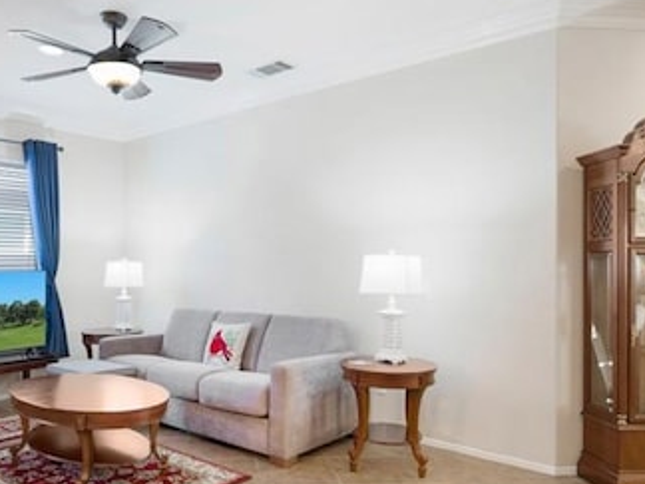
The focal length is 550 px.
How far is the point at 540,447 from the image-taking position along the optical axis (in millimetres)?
3568

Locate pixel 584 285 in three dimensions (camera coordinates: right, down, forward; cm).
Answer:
(159, 28, 360)

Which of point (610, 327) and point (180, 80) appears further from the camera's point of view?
point (180, 80)

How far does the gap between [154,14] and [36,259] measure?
10.2 feet

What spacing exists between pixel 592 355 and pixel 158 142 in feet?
15.0

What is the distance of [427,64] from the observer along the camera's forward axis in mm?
4126

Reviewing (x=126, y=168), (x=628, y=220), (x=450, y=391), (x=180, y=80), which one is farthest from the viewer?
(x=126, y=168)

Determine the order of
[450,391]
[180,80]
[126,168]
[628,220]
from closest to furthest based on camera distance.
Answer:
1. [628,220]
2. [450,391]
3. [180,80]
4. [126,168]

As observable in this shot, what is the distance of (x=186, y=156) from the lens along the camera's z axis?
5.64m

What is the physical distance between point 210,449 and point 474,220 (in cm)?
245

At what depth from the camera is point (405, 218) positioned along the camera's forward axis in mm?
4192

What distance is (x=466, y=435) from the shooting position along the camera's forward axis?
12.6 ft

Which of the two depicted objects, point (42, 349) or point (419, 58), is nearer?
point (419, 58)

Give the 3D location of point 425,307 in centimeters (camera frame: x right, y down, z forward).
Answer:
(72, 48, 406)

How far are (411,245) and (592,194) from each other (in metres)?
1.19

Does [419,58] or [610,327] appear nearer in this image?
[610,327]

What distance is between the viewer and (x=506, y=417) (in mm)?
3688

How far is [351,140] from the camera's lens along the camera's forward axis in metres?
4.48

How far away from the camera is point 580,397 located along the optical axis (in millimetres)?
3581

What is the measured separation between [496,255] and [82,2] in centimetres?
306

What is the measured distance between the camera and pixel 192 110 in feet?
17.9

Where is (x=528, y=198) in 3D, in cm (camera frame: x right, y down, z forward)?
(129, -27, 369)

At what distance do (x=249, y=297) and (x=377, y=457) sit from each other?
1932mm
